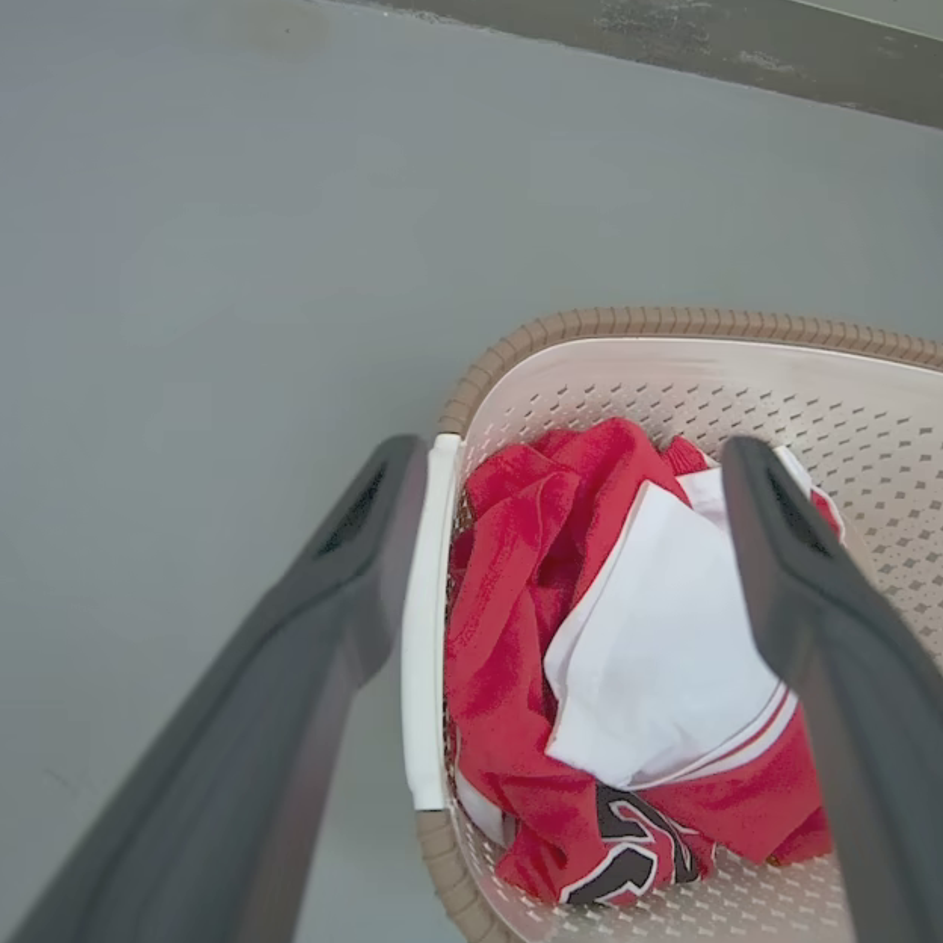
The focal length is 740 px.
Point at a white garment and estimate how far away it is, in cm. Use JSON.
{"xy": [674, 701], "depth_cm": 30.1}
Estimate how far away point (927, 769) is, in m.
0.060
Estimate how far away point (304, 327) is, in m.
0.398
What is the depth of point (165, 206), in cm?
40.4
